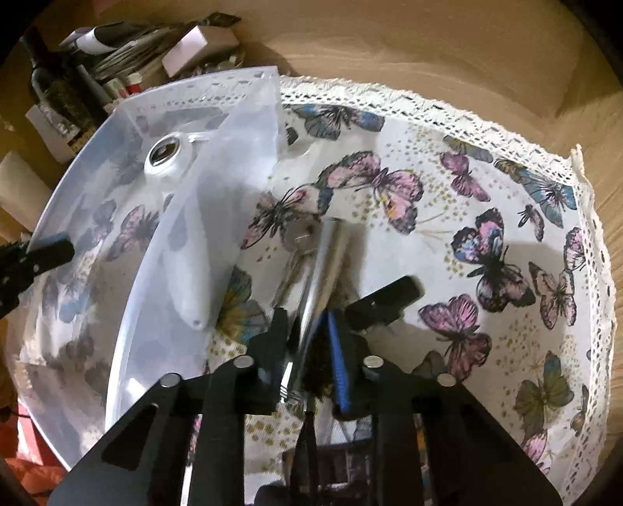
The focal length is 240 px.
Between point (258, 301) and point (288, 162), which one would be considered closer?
point (258, 301)

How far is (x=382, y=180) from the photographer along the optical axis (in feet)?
0.53

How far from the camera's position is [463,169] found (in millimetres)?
161

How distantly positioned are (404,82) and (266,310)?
293mm

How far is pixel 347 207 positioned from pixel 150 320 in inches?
5.14

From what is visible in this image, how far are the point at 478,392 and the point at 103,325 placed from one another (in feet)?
0.86

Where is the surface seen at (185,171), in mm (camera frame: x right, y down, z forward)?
(-82, -60, 144)

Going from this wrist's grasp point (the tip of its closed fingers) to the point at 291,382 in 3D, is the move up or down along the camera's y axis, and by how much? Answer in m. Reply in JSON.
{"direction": "down", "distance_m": 0.019}

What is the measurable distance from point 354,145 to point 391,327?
0.465 ft

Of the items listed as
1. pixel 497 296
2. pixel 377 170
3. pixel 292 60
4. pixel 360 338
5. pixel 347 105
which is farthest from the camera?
pixel 292 60

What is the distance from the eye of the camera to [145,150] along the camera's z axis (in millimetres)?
206

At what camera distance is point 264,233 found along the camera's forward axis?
0.15 metres

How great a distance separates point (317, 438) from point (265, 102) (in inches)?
7.66

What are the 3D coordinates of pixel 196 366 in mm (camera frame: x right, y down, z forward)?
(-62, 62, 117)

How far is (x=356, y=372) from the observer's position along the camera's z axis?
7.4cm

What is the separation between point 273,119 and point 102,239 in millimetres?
185

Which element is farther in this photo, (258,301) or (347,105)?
(347,105)

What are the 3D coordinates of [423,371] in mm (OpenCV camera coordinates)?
(64, 62, 109)

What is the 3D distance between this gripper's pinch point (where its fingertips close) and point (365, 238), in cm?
6.3

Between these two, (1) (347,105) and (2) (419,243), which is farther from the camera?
(1) (347,105)

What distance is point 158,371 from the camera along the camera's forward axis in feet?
0.26

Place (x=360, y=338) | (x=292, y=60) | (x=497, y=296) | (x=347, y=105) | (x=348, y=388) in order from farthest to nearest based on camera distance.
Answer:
1. (x=292, y=60)
2. (x=347, y=105)
3. (x=497, y=296)
4. (x=360, y=338)
5. (x=348, y=388)

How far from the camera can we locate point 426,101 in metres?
0.17

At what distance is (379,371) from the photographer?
0.233 ft

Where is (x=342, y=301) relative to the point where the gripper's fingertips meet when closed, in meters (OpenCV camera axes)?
(0.019, -0.012, 0.001)

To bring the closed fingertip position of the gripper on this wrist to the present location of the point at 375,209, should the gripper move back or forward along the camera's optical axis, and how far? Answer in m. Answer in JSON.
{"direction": "forward", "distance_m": 0.023}

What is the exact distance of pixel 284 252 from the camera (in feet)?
0.48
